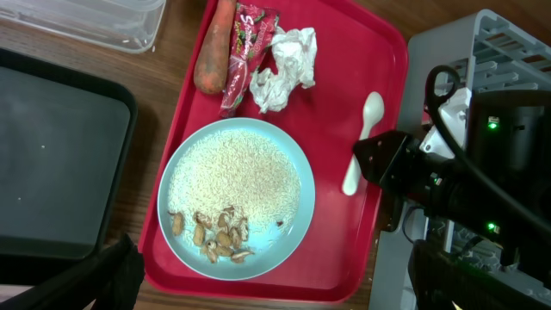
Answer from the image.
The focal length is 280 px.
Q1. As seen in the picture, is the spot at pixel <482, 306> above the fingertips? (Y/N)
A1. N

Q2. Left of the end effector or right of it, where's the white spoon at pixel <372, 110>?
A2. Right

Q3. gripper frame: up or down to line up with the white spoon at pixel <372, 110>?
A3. Down

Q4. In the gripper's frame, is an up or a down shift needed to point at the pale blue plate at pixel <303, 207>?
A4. Down

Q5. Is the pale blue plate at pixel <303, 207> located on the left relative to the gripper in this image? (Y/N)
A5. N

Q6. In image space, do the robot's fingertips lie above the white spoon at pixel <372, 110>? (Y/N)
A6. N

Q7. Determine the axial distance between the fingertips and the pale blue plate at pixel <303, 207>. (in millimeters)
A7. Approx. 224 millimeters

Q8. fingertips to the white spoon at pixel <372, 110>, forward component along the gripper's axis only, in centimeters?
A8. Approx. 32.9 centimeters

